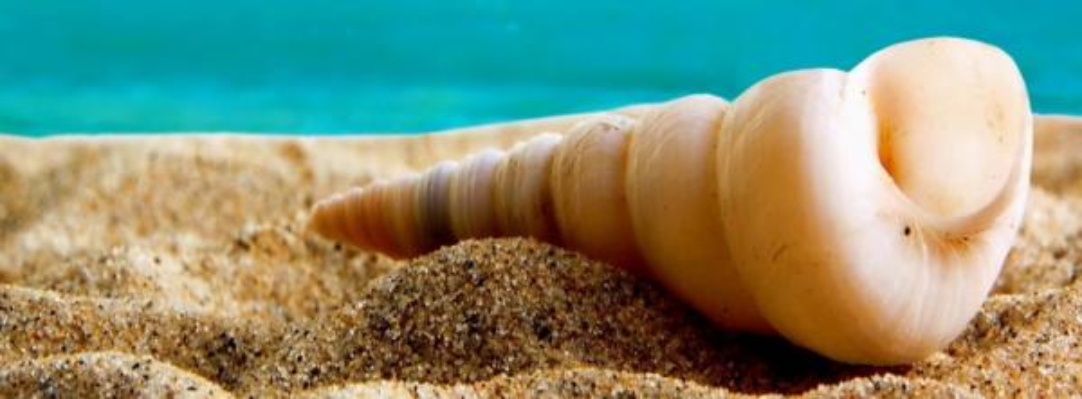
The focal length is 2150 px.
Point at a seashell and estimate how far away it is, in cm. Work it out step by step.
Position in the image: (765, 201)
Opposite edges: (311, 222), (1025, 190)
Size in the image = √((1025 − 311)² + (222 − 190)²) = 715 px
True size ≈ 4.7 cm
Distance = focal length × true size ÷ size in the image = 2150 × 4.7 ÷ 715 = 14.1 cm
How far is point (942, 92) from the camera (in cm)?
14.3
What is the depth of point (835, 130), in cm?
13.6
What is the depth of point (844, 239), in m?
0.135
